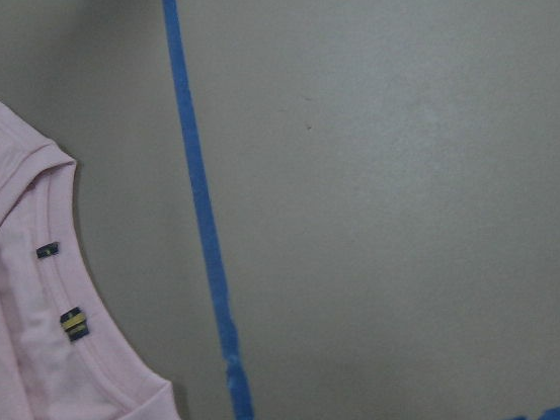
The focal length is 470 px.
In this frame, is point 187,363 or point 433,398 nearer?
point 433,398

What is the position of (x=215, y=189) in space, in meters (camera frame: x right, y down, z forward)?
(-0.039, -0.012, 0.283)

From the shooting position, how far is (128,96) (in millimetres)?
317

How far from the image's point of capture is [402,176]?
0.888 feet

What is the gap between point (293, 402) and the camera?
0.23m

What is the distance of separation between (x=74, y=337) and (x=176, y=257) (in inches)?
2.72

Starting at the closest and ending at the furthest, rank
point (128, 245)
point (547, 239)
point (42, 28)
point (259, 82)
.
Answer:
point (547, 239) < point (128, 245) < point (259, 82) < point (42, 28)

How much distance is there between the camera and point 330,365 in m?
0.23

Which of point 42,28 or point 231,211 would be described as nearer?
point 231,211

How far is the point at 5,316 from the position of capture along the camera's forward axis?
26.9cm

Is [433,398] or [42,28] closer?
[433,398]

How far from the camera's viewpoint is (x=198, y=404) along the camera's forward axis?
237mm

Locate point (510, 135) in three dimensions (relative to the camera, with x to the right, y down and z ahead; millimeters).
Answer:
(135, -44, 272)

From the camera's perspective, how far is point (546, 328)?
23.0cm

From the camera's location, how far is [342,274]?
0.829 feet

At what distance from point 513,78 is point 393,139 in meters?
0.09

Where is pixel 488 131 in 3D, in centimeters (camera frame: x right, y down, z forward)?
(12.3, -4.7, 27.5)

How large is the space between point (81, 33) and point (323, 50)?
17.9cm

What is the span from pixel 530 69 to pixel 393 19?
0.09m

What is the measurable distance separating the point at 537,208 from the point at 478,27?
129 millimetres

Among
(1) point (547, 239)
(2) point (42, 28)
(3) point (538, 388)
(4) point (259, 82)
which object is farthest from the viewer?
(2) point (42, 28)

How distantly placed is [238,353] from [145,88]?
18.7cm

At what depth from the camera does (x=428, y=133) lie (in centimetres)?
27.9
